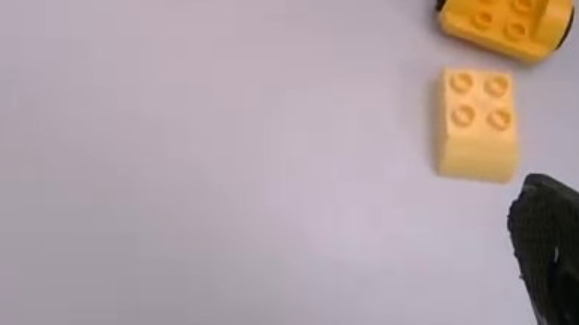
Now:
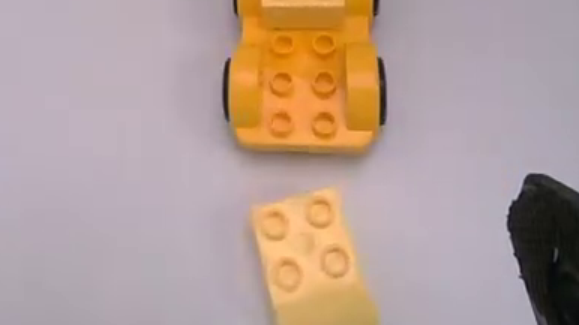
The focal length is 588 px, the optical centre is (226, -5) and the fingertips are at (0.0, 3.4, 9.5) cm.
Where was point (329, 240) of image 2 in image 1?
[499, 105]
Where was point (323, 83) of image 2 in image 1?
[522, 4]
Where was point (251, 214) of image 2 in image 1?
[443, 73]
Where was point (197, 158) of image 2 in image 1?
[401, 28]
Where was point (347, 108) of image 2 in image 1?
[537, 27]
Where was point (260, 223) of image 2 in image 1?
[450, 79]
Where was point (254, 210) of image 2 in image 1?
[446, 70]
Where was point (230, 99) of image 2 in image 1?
out of view
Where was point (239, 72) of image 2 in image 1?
out of view
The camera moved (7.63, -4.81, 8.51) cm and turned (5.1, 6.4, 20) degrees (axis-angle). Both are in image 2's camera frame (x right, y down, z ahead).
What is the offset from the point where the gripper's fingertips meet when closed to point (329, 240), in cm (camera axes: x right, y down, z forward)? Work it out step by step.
Same point in image 1: (499, 105)
Lens distortion: small
Corrected for the turn = (499, 105) rotated by (-5.1, -6.4, -20) degrees = (456, 66)
Disparity in y = 66 - 240 = -174 px
Pixels from centre = 66 - (-5) = 71 px
Depth = (focal length * move down - pixels from centre * move ahead) / disparity = (588 * (-4.81) - 71 * 8.51) / (-174) = (-2828.28 - 604.21) / (-174) = -3432.49 / (-174) = 19.7 cm
Right of the camera = (x - centre x) * depth / focal length = (329 - 226) * 19.7 / 588 = 3.5 cm
Down from the camera = (y - centre y) * depth / focal length = (240 - (-5)) * 19.7 / 588 = 8.2 cm
Offset = (right, down, depth) - fingertips = (3.5, 8.2, 19.7) - (0.0, 3.4, 9.5) = (3.5, 4.8, 10.2) cm
Is that point where the fingertips would close? no
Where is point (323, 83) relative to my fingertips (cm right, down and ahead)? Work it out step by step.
Same point in image 1: (522, 4)
Lens distortion: small
Corrected for the turn = (522, 4) rotated by (-5.1, -6.4, -20) degrees = (439, -32)
Disparity in x = 439 - 323 = 116 px
Pixels from centre = 439 - 226 = 213 px
Depth = (focal length * move right - pixels from centre * move ahead) / disparity = (588 * 7.63 - 213 * 8.51) / 116 = (4486.44 - 1812.63) / 116 = 2673.81 / 116 = 23.1 cm
Right of the camera = (x - centre x) * depth / focal length = (323 - 226) * 23.1 / 588 = 3.8 cm
Down from the camera = (y - centre y) * depth / focal length = (83 - (-5)) * 23.1 / 588 = 3.5 cm
Offset = (right, down, depth) - fingertips = (3.8, 3.5, 23.1) - (0.0, 3.4, 9.5) = (3.8, 0.1, 13.6) cm
Is that point where the fingertips would close? no
